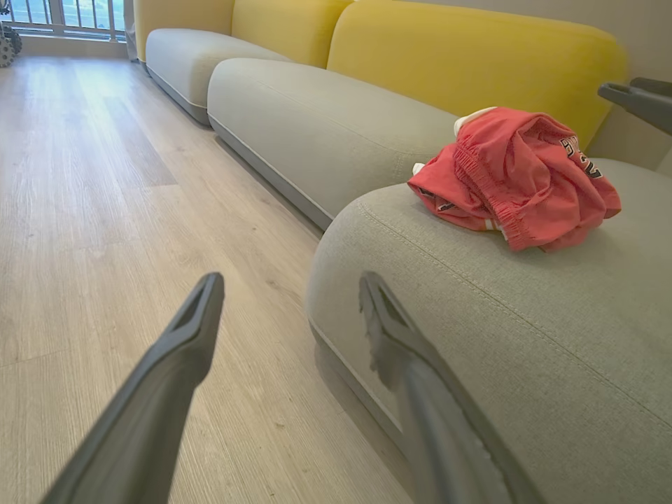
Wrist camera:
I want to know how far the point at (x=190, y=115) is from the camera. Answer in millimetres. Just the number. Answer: 1739
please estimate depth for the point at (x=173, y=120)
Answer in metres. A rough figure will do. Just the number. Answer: 1.64
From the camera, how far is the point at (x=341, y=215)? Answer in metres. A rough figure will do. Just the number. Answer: 0.53
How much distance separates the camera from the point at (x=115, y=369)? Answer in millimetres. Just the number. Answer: 549
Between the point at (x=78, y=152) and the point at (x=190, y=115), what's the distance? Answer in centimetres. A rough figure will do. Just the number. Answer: 71
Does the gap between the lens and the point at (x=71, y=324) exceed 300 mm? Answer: yes
